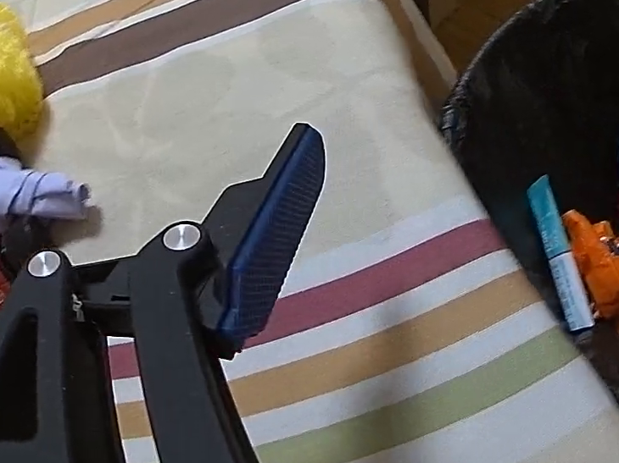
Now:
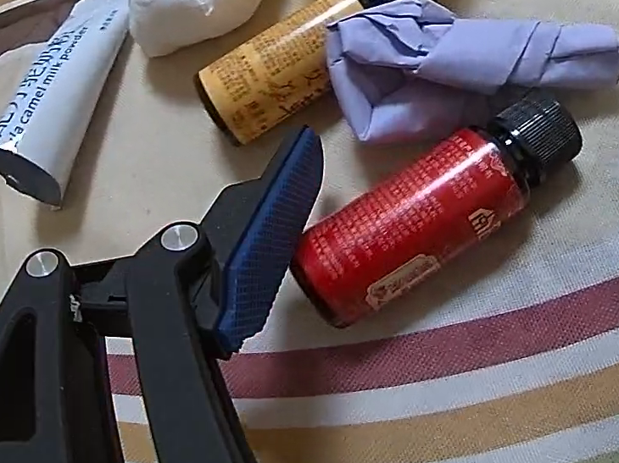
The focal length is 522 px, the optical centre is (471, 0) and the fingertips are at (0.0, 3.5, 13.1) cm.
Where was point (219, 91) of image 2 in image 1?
out of view
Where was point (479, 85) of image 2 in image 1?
out of view
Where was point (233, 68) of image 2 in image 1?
out of view
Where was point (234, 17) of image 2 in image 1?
out of view
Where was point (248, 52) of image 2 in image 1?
out of view
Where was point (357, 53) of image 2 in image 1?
out of view
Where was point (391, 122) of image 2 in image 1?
out of view
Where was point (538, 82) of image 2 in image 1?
[29, 213]
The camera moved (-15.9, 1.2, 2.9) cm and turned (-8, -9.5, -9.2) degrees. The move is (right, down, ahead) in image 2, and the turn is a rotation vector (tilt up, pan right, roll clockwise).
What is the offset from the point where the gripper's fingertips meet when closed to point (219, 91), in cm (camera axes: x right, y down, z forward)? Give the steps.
In image 1: out of view, so can't triangulate
Depth by eye ≈ 11.9 cm
Right of the camera ≈ -6.4 cm
Down from the camera ≈ 2.3 cm
Offset = (right, down, depth) - fingertips = (-6.4, 2.3, 11.9) - (0.0, 3.5, 13.1) = (-6.4, -1.2, -1.2) cm
If I closed now, would that point be between the fingertips? no
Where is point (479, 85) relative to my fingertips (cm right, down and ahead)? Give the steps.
In image 1: out of view, so can't triangulate
Depth by eye ≈ 12.0 cm
Right of the camera = (x - centre x) * depth / focal length = (479 - 471) * 12.0 / 522 = 0.2 cm
Down from the camera = (y - centre y) * depth / focal length = (85 - 0) * 12.0 / 522 = 2.0 cm
Offset = (right, down, depth) - fingertips = (0.2, 2.0, 12.0) - (0.0, 3.5, 13.1) = (0.2, -1.5, -1.1) cm
If I closed now, would that point be between the fingertips? maybe
